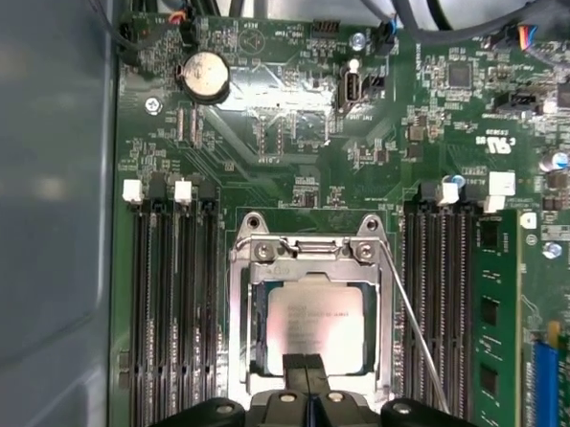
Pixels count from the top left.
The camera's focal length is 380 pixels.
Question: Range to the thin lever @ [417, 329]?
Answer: 7.0 in.

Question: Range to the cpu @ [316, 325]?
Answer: 6.6 in.

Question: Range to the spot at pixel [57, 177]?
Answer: 4.9 in.

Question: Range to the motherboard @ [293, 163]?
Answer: 7.0 in.

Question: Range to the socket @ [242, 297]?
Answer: 6.8 in.

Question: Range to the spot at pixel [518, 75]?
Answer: 7.5 in.

